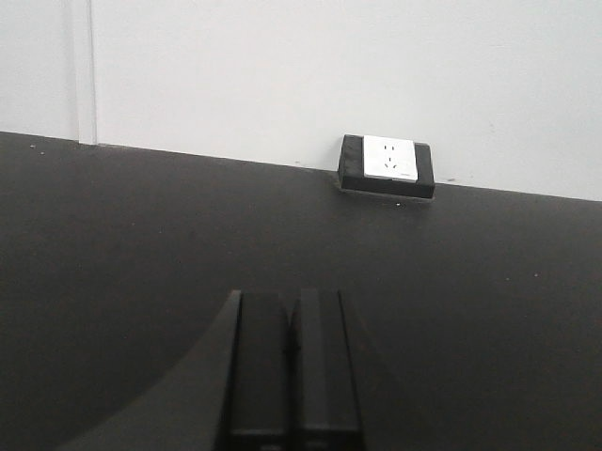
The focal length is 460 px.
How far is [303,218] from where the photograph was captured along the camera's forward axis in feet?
2.04

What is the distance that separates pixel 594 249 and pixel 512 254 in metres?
0.14

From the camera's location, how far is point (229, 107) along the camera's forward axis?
789mm

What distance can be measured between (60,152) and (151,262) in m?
0.38

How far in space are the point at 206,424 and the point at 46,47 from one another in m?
0.83

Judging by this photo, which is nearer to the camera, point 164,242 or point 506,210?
point 164,242

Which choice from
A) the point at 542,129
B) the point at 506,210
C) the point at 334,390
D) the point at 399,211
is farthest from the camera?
the point at 542,129

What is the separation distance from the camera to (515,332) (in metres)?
0.44

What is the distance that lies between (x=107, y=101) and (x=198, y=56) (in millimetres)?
176

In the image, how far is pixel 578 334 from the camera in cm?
44.8

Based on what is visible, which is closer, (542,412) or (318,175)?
(542,412)

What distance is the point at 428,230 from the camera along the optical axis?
63.4 cm

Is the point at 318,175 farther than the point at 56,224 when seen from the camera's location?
Yes

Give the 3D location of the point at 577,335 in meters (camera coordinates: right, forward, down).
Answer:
(0.275, 0.446, 0.125)

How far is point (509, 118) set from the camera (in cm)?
78.8

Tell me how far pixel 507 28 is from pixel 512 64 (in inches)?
2.23

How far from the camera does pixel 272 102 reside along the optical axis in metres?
0.79

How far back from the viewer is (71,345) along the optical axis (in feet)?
1.16

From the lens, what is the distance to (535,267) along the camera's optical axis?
22.43 inches

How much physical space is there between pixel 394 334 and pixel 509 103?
537 mm

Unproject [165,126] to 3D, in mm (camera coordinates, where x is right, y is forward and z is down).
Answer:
(-212, 805, -136)

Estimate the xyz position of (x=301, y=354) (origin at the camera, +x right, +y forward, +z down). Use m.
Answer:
(0.003, 0.092, 0.030)

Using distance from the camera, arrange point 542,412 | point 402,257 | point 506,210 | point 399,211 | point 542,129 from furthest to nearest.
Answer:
point 542,129
point 506,210
point 399,211
point 402,257
point 542,412
